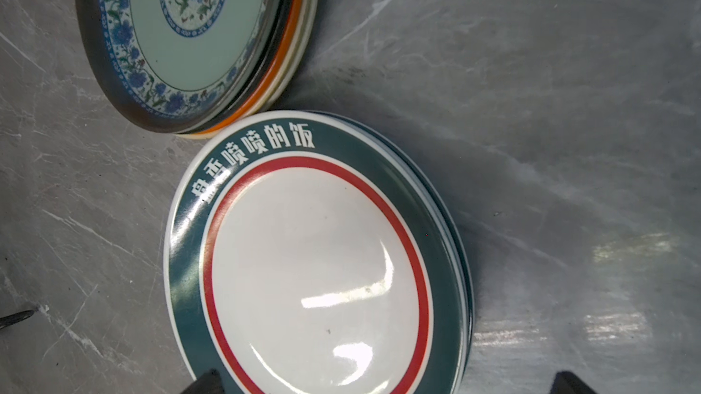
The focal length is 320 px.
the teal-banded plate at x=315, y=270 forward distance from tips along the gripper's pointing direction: 0.072 meters.
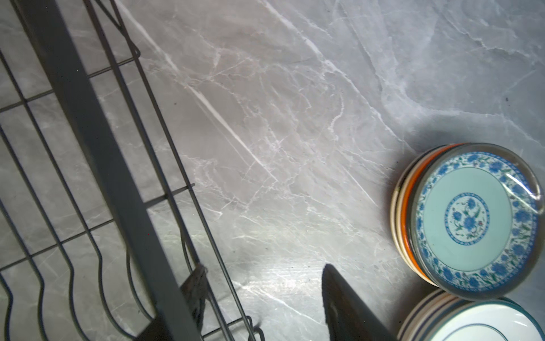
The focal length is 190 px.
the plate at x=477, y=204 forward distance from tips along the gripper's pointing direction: 0.108 meters.
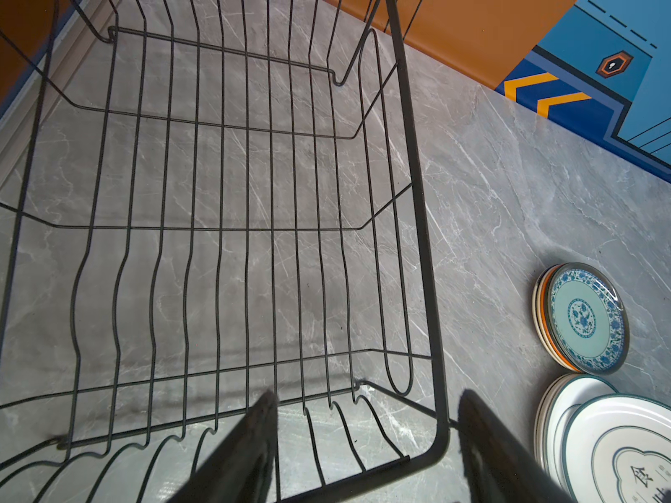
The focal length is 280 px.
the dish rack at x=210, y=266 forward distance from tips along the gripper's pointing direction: 0.202 meters.
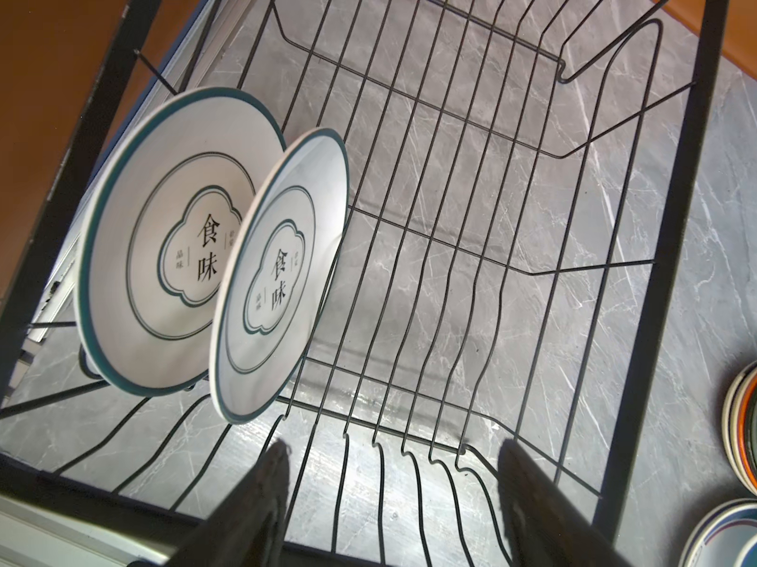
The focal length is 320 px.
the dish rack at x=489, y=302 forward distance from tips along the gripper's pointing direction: 0.222 meters.
